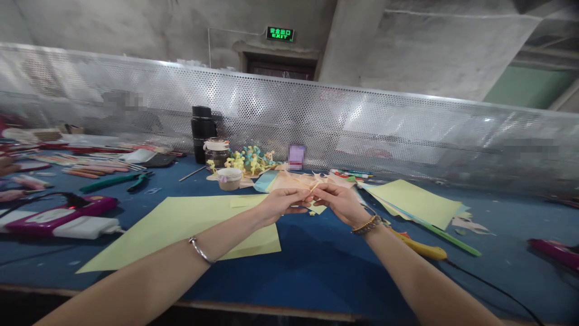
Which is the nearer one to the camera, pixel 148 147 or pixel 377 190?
pixel 377 190

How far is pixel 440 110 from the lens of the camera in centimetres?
67.6

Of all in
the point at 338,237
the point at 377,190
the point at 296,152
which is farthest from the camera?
the point at 296,152

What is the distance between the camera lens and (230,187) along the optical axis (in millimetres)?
438

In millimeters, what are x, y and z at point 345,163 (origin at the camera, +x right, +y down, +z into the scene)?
(287, 4, 755)

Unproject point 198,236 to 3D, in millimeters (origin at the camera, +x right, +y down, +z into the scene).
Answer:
(-132, 140, 201)

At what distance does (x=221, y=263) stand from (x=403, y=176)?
2.964ft

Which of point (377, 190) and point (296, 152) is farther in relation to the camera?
point (296, 152)

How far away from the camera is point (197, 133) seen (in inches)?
22.76

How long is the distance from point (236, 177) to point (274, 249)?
260mm

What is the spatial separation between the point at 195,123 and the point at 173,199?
0.401 metres

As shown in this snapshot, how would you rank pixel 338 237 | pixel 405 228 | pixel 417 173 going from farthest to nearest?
pixel 417 173 > pixel 405 228 > pixel 338 237

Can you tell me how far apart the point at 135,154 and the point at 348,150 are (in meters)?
0.939

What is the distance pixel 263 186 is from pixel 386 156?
685mm

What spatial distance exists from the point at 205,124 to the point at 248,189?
1.332ft

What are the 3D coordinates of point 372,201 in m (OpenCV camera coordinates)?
(0.268, 0.172, 0.472)

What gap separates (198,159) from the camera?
63.0 centimetres

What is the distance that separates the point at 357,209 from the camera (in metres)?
0.256

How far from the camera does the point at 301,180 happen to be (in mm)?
570

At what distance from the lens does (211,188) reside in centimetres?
44.0

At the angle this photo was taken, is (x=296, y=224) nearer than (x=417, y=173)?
Yes

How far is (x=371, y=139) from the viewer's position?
68.0cm

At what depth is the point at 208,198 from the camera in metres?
0.383
